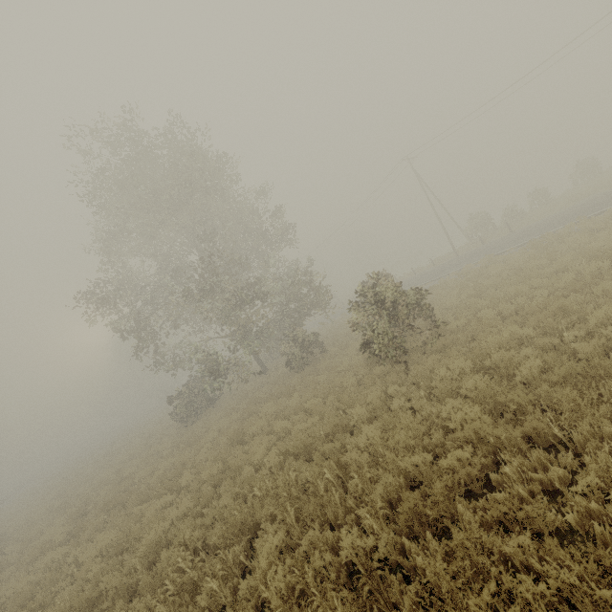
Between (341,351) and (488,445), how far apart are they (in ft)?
38.5

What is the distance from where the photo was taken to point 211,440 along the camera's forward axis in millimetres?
14469

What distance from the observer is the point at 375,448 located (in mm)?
6789

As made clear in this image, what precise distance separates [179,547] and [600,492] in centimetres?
774

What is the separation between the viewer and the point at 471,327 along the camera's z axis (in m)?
9.76

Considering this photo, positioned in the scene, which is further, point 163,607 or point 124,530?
point 124,530

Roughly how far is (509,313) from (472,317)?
1187 mm

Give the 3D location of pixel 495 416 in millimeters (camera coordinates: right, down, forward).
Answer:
(3623, 2108, 5840)

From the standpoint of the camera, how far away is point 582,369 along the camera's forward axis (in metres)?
5.15

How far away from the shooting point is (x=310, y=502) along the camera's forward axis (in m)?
6.12

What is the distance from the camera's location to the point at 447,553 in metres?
3.92

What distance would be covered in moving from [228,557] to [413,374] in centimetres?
630

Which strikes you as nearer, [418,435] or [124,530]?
[418,435]

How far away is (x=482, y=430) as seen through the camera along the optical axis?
16.6ft

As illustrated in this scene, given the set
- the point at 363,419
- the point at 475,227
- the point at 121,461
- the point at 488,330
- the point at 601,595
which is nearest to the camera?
the point at 601,595

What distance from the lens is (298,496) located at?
6.28 meters

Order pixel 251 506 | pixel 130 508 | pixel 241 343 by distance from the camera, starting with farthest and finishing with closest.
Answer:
pixel 241 343, pixel 130 508, pixel 251 506

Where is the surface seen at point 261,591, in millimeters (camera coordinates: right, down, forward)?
(-672, 4311, 4621)

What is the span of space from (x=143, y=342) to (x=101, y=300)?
3.52 m

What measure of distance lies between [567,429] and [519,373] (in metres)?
1.88

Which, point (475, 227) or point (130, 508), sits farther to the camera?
point (475, 227)

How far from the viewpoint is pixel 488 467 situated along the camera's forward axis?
488 centimetres

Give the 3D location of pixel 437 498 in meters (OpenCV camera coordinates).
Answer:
(1.83, 2.68, 4.25)
